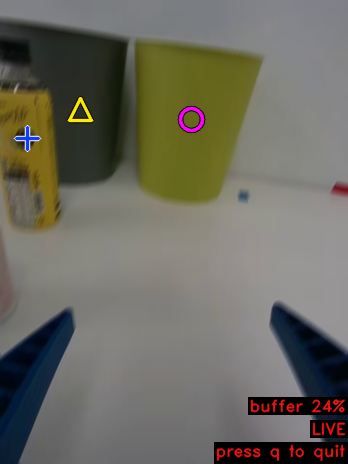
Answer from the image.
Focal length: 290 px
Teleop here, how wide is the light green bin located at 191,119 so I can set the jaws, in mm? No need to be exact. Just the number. 168
